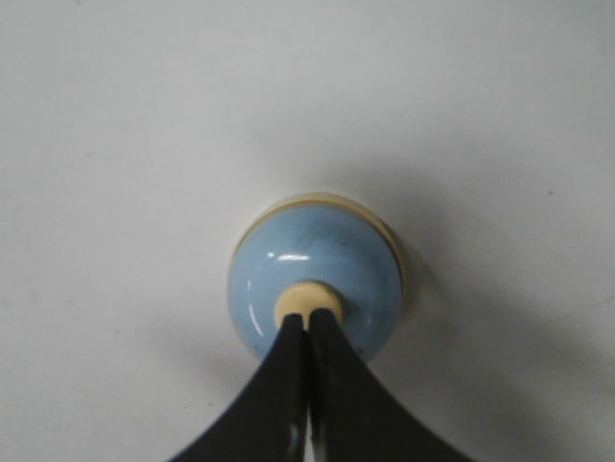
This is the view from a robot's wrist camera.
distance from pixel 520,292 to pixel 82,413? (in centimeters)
about 17.7 cm
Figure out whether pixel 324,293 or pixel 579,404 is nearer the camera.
pixel 324,293
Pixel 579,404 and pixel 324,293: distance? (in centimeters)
about 11.6 cm
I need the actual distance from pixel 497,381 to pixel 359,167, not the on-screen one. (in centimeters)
about 9.5 cm
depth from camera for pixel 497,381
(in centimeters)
about 18.1 cm
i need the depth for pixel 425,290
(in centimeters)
about 17.7 cm
